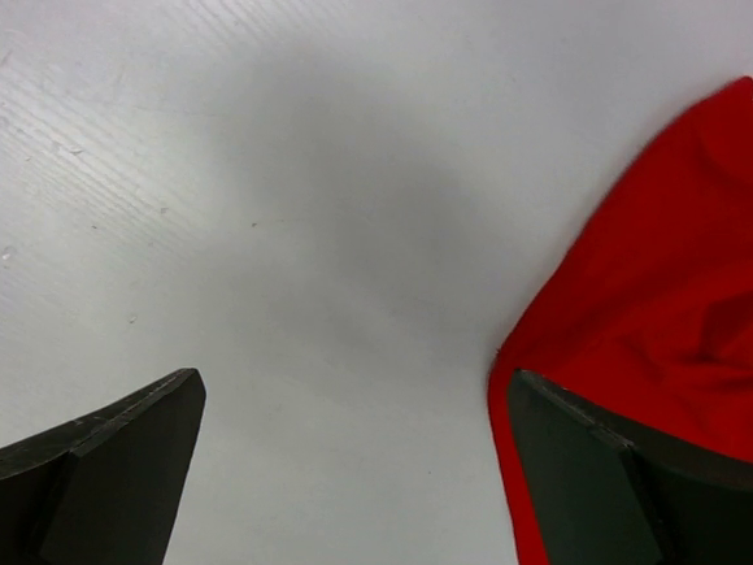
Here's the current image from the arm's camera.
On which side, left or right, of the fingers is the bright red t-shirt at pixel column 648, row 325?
right

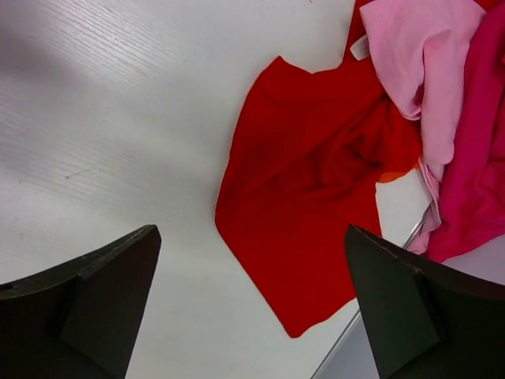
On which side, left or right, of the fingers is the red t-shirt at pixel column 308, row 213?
right

